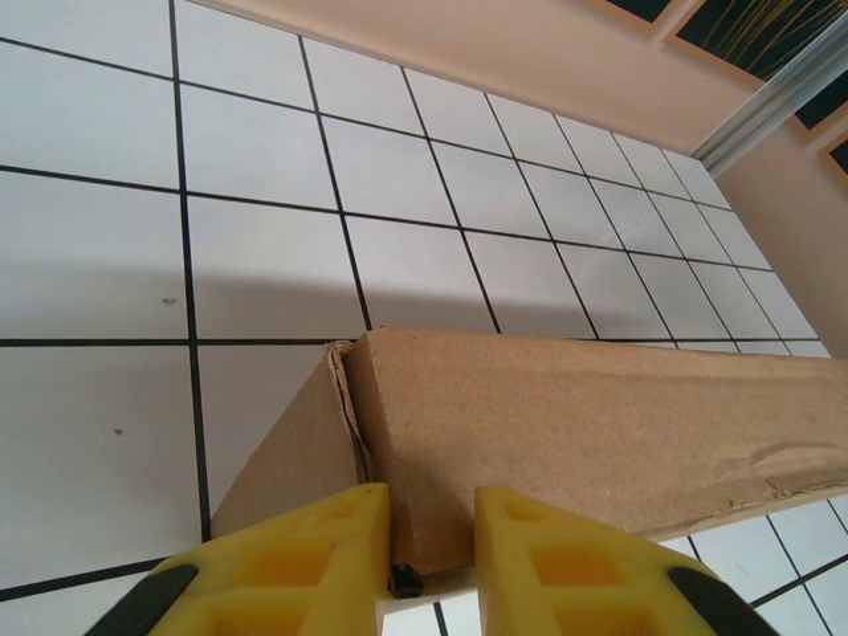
Operator: Is the tool tip left of the cardboard seen at (655, 443)?
[A] Yes [B] No
Robot: [A] Yes
Operator: What's the approach-axis offset to the cardboard seen at (655, 443) from the fingertips?
[A] 0.037 meters [B] 0.021 meters
Robot: [A] 0.037 meters
